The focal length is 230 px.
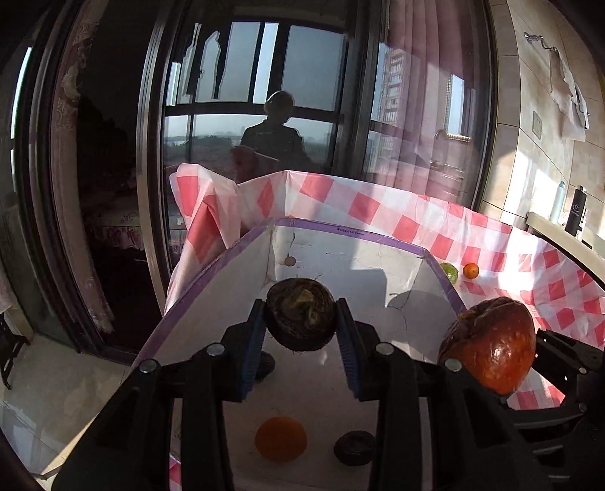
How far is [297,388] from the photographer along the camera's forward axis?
0.744 feet

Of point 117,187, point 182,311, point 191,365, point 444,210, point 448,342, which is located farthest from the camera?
point 117,187

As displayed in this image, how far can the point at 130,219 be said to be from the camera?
1211 mm

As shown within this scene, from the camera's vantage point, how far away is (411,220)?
19.20 inches

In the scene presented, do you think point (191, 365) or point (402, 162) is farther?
point (402, 162)

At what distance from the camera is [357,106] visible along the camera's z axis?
478mm

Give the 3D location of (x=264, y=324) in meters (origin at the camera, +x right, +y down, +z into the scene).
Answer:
(-0.018, 0.036, 0.107)

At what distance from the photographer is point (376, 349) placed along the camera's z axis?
0.08 metres

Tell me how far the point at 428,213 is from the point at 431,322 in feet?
1.01

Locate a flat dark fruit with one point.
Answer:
(355,448)

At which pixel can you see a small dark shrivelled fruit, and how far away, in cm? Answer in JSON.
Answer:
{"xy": [300, 319], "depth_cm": 10.6}

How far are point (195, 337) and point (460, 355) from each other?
0.21m

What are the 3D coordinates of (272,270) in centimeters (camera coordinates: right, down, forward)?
(-4.8, 3.6, 38.3)

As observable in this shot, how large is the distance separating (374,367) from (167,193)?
0.67 m

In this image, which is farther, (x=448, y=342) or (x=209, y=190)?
(x=209, y=190)

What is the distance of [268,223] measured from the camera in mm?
331

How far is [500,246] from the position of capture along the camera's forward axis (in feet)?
1.54

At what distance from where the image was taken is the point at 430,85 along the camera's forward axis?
54.7cm

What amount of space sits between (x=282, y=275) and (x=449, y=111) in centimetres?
79.1
